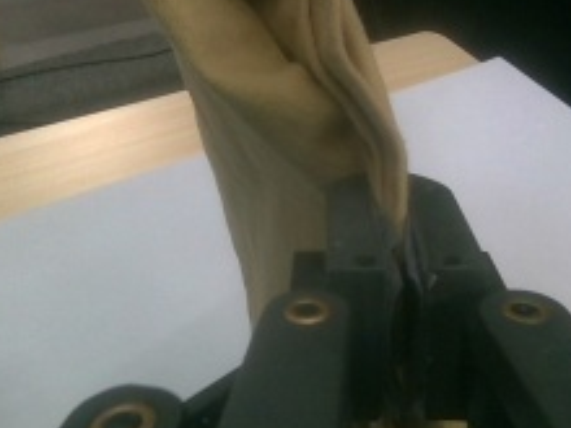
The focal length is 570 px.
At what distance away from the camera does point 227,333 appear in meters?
0.351

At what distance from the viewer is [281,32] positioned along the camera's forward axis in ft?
0.324

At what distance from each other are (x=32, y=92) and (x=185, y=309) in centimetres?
129.1

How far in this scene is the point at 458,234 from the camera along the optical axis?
8.9 centimetres

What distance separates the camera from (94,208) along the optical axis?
396 millimetres

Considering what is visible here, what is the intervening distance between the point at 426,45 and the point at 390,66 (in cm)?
8.1

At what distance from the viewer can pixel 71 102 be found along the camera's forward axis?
4.804 feet

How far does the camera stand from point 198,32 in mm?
96

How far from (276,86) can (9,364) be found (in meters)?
0.285

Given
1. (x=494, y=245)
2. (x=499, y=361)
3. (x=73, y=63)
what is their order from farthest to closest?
(x=73, y=63) → (x=494, y=245) → (x=499, y=361)

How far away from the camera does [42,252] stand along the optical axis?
0.367m

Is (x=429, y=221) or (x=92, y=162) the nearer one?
(x=429, y=221)

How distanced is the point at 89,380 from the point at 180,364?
4.8cm

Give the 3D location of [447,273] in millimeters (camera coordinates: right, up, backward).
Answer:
(23, -9, -79)

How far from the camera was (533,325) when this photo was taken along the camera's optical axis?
67 mm

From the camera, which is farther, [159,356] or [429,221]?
[159,356]

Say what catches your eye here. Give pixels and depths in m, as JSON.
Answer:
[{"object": "tan cloth", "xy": [281, 71], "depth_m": 0.098}]

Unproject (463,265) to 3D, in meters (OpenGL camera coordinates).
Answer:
(0.026, -0.008, -0.081)
